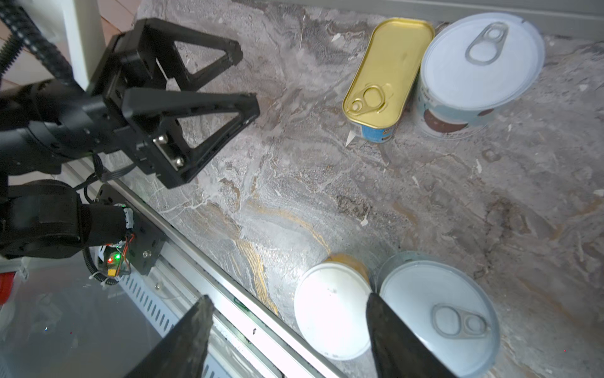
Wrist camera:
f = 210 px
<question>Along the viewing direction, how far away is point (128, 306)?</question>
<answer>Approx. 351 millimeters</answer>
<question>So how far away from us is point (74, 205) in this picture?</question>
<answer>Approx. 278 millimeters</answer>
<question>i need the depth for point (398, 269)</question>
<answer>Approx. 163 millimeters</answer>
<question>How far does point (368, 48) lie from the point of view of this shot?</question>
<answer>Approx. 211 millimeters</answer>
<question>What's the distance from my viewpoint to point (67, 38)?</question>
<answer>Approx. 132 millimeters</answer>
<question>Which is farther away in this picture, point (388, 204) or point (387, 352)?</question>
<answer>Point (388, 204)</answer>
